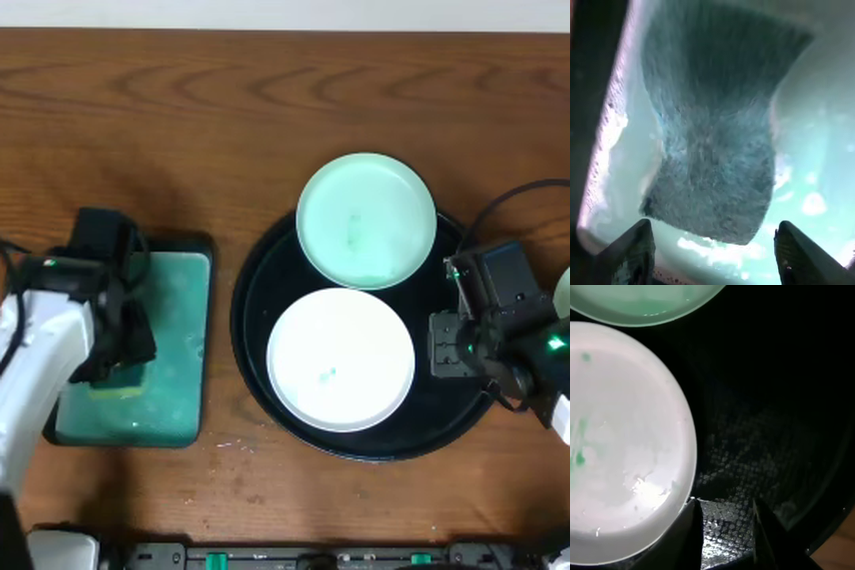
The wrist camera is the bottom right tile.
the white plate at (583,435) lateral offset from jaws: Left: 115 millimeters.
